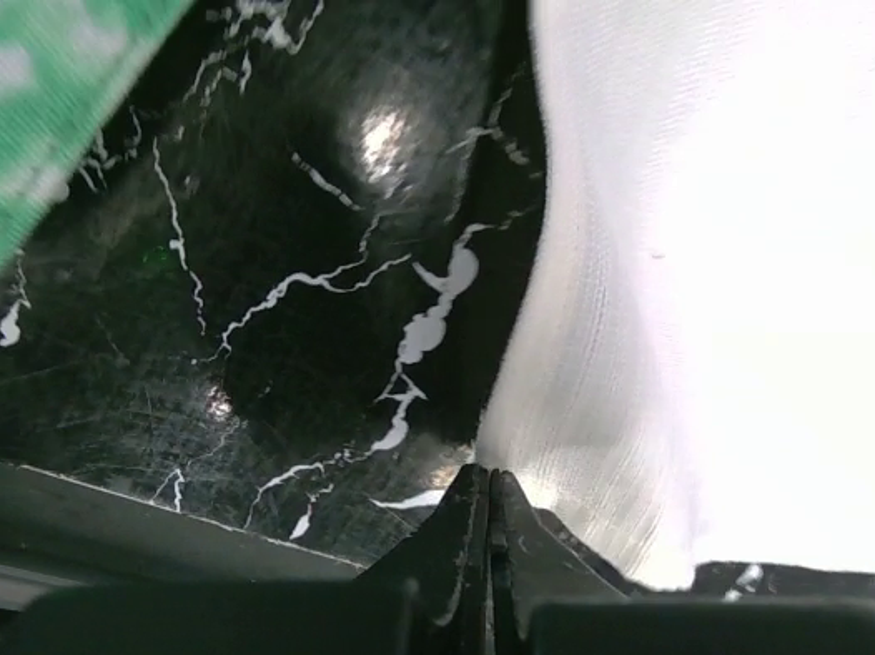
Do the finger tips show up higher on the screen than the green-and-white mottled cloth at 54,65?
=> No.
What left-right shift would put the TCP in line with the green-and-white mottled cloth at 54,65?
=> Looks like 5.2 centimeters left.
